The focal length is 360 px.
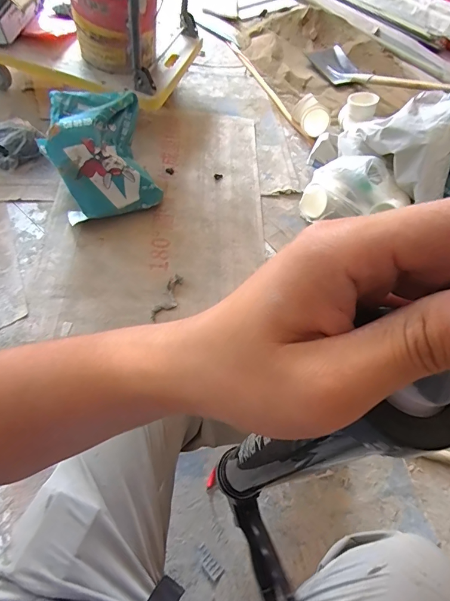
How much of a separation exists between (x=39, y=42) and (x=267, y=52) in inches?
42.33

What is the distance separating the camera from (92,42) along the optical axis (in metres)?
1.226

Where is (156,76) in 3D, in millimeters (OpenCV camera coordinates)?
(-238, -782, 1263)

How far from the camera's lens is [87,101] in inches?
42.45

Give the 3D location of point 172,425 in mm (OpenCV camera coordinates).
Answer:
(-82, 194, 566)

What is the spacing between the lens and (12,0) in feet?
4.198

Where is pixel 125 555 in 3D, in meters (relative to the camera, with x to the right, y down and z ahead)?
(-0.120, 0.306, 0.435)

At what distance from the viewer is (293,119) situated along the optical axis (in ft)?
5.095

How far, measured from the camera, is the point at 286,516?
82.5 cm

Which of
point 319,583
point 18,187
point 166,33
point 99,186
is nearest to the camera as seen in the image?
point 319,583

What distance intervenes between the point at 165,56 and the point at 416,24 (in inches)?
66.82

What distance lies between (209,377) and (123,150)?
1.235 meters

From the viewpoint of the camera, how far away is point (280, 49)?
185.7 centimetres

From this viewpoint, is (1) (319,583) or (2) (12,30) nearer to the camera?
(1) (319,583)

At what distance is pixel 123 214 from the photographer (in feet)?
3.938

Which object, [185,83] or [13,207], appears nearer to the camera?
[13,207]

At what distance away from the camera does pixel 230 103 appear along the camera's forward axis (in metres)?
1.628

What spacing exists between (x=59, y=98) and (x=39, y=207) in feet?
1.176

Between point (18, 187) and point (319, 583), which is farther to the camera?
point (18, 187)

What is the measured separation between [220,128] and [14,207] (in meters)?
0.848

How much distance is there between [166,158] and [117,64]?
34.1cm

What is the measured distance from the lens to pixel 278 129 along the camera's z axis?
1564 millimetres

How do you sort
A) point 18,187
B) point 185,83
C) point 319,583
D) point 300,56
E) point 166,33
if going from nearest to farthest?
point 319,583 < point 18,187 < point 166,33 < point 185,83 < point 300,56
